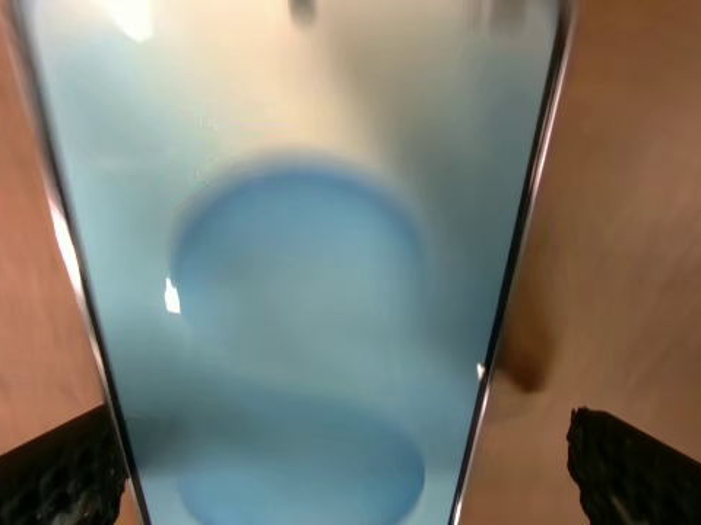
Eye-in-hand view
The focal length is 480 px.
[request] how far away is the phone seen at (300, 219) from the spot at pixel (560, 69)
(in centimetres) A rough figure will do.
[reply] 5 centimetres or so.
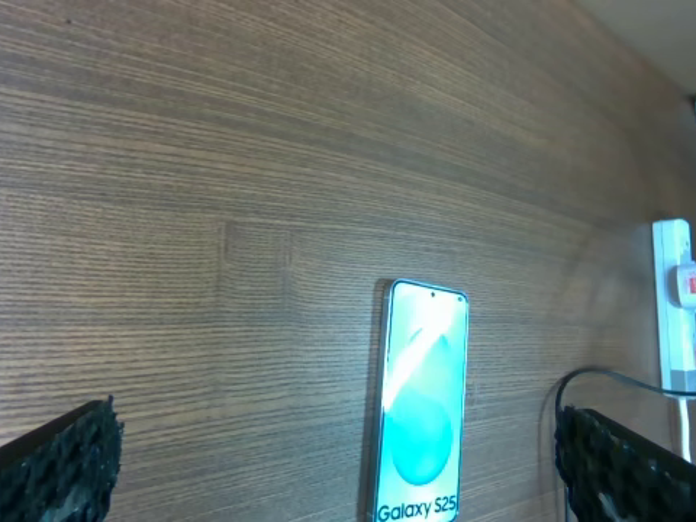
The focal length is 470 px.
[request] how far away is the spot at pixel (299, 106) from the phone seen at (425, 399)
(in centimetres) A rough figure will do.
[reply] 19 centimetres or so.
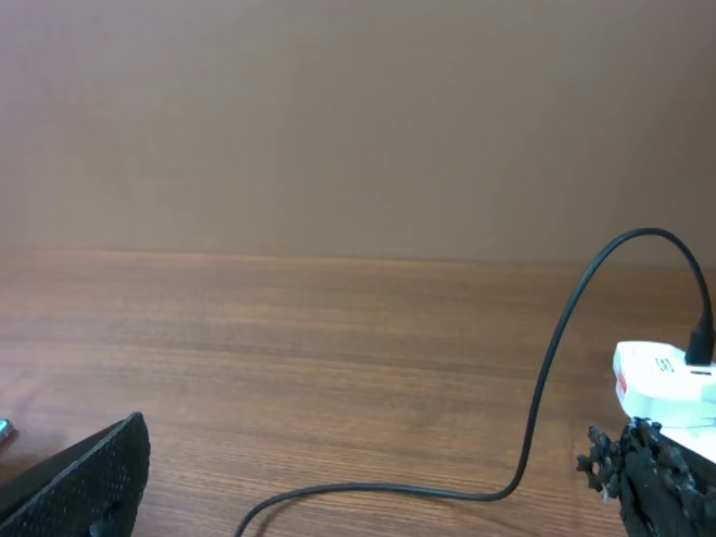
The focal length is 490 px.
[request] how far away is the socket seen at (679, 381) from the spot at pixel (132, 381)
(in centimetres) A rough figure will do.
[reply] 42 centimetres or so.
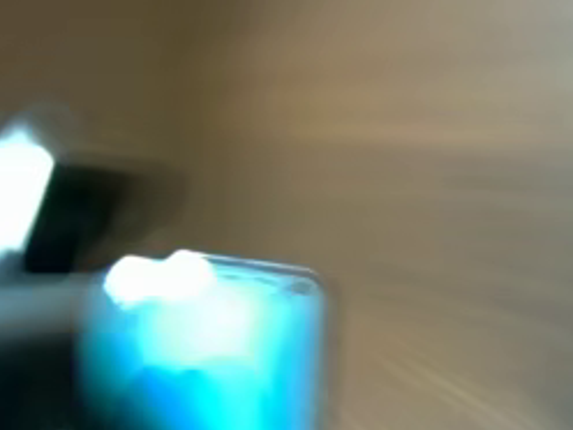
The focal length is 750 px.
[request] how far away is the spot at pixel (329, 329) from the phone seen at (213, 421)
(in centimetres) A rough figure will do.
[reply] 41 centimetres or so.
